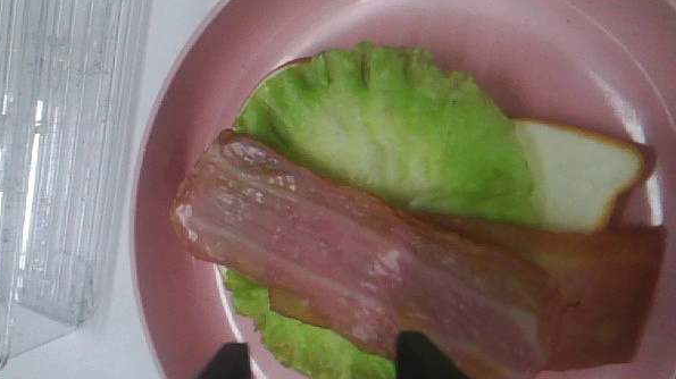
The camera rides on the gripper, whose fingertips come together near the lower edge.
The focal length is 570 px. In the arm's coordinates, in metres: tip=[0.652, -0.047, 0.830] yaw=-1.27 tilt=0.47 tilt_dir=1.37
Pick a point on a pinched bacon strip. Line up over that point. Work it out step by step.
Pinched bacon strip: at (378, 271)
Where the gripper would land: (388, 304)
Offset right in the image ≈ -0.003 m
Offset up in the image ≈ 0.009 m
Image right, in the arm's axes = (cos(yaw), sin(yaw)) = (cos(-1.27), sin(-1.27)) = (0.296, -0.955)
Image up, in the arm's axes = (-sin(yaw), cos(yaw)) = (0.955, 0.296)
Move = offset right * image right + offset up * image up = -0.003 * (0.296, -0.955) + 0.009 * (0.955, 0.296) = (0.008, 0.006) m
Goal = tip + move = (0.652, -0.047) + (0.008, 0.006) = (0.660, -0.041) m
Distance to move = sqrt(0.008^2 + 0.006^2) = 0.010 m
Lined up to begin with (within 0.02 m)? 0.010 < 0.02, so yes
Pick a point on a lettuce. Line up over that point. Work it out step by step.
Lettuce: at (372, 116)
Where the gripper would land: (388, 304)
Offset right in the image ≈ -0.010 m
Offset up in the image ≈ 0.059 m
Image right, in the arm's axes = (cos(yaw), sin(yaw)) = (cos(-1.27), sin(-1.27)) = (0.296, -0.955)
Image up, in the arm's axes = (-sin(yaw), cos(yaw)) = (0.955, 0.296)
Move = offset right * image right + offset up * image up = -0.010 * (0.296, -0.955) + 0.059 * (0.955, 0.296) = (0.053, 0.027) m
Goal = tip + move = (0.652, -0.047) + (0.053, 0.027) = (0.705, -0.020) m
Distance to move = sqrt(0.053^2 + 0.027^2) = 0.059 m
Lined up to begin with (within 0.02 m)? 0.059 >= 0.02, so no
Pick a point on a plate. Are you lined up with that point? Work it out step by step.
Plate: at (574, 52)
Where the gripper would land: (388, 304)
Offset right in the image ≈ 0.048 m
Offset up in the image ≈ 0.077 m
Image right, in the arm's axes = (cos(yaw), sin(yaw)) = (cos(-1.27), sin(-1.27)) = (0.296, -0.955)
Image up, in the arm's axes = (-sin(yaw), cos(yaw)) = (0.955, 0.296)
Move = offset right * image right + offset up * image up = 0.048 * (0.296, -0.955) + 0.077 * (0.955, 0.296) = (0.088, -0.023) m
Goal = tip + move = (0.652, -0.047) + (0.088, -0.023) = (0.740, -0.070) m
Distance to move = sqrt(0.088^2 + (-0.023)^2) = 0.091 m
Lined up (within 0.02 m)? 0.091 >= 0.02, so no
